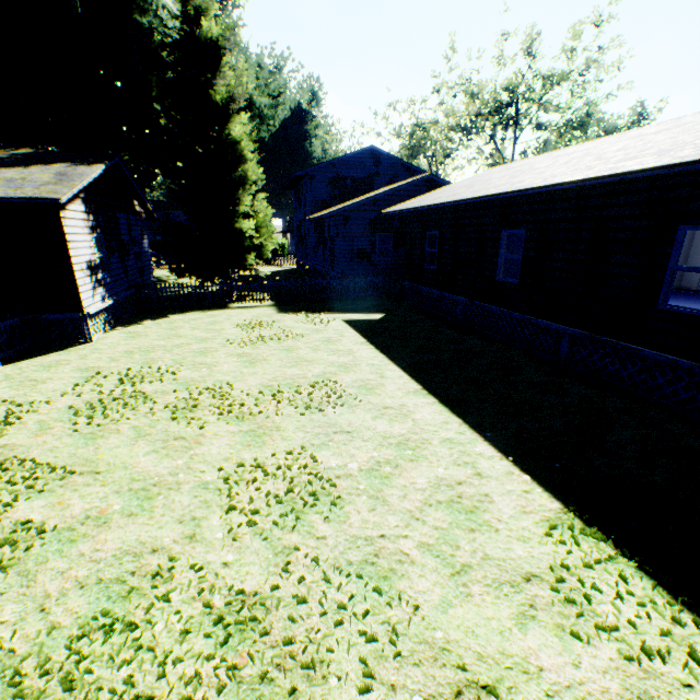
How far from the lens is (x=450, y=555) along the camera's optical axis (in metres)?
3.96

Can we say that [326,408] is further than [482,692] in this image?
Yes

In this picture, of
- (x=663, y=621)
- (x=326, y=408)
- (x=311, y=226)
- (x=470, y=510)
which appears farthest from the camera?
(x=311, y=226)

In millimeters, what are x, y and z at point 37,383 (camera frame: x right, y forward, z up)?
(-7758, 8695, -829)

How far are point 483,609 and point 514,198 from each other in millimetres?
10778

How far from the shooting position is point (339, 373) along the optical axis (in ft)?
30.1

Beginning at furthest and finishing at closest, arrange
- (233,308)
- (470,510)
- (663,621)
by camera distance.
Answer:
1. (233,308)
2. (470,510)
3. (663,621)

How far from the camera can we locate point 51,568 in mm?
3836

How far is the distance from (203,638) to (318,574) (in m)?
1.16

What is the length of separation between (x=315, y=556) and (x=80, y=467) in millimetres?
4208

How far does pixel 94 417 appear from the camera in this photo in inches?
276

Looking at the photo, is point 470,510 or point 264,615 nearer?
point 264,615

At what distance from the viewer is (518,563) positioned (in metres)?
3.84

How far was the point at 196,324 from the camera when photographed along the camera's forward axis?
14.4m

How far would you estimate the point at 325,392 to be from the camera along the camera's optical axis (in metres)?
8.00

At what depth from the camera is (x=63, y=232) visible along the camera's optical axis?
10852mm

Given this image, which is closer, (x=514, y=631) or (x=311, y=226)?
(x=514, y=631)

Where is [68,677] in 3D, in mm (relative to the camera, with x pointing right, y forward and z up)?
(-2277, 2830, -2649)

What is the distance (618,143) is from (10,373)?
59.1 ft

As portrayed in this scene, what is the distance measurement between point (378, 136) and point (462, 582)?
265 ft

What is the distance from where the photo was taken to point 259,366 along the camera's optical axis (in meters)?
9.67

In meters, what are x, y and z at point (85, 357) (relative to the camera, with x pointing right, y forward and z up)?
(-7.98, 10.58, -0.21)

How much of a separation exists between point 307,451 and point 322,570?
225cm
